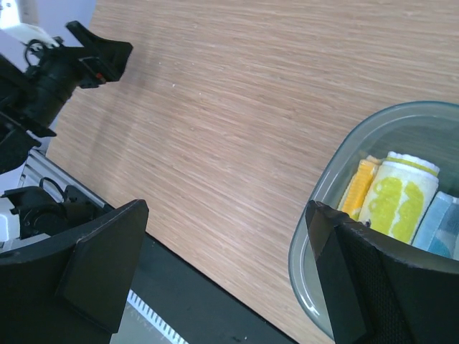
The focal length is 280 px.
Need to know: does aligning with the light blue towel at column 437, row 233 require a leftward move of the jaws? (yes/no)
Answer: no
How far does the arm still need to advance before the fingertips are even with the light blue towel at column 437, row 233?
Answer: 0.051 m
